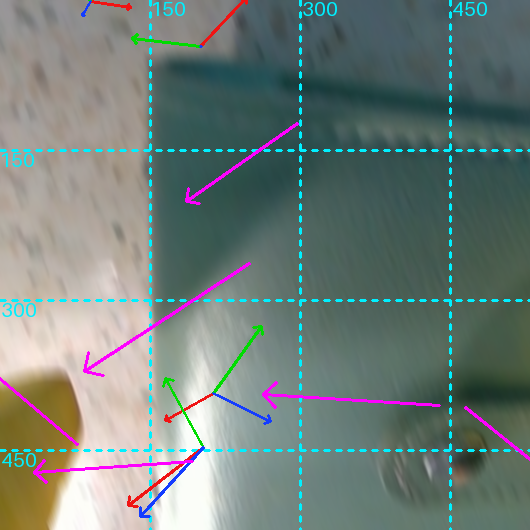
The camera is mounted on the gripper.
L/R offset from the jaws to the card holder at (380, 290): right 4 mm
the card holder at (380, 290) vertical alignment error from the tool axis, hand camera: up 30 mm
